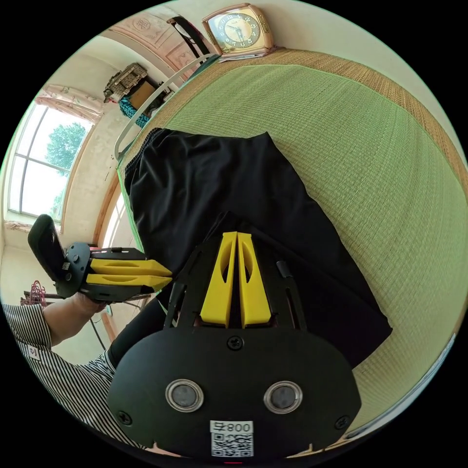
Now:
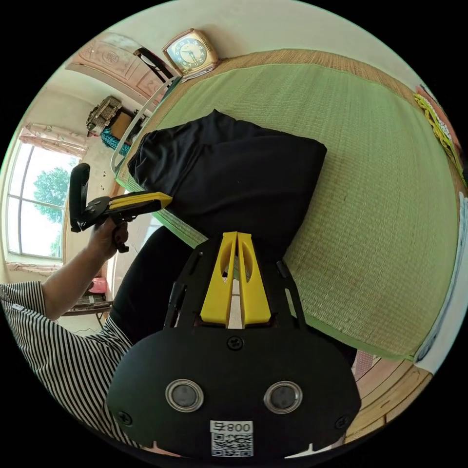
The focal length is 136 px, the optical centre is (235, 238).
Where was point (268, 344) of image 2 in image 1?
on the gripper
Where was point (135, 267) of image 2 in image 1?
[131, 339]
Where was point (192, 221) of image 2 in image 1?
hidden
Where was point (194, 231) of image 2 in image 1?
hidden
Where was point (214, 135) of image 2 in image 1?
[258, 202]
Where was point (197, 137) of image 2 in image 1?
[226, 183]
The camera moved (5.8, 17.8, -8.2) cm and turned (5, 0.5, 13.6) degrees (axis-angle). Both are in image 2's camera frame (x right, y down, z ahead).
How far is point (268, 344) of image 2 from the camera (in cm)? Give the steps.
Same point in image 1: it moves with the camera, so can't triangulate
Estimated depth ≈ 4.3 cm
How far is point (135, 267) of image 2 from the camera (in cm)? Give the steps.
Same point in image 1: (131, 339)
Lens distortion: too large to triangulate
Estimated depth ≈ 22.4 cm
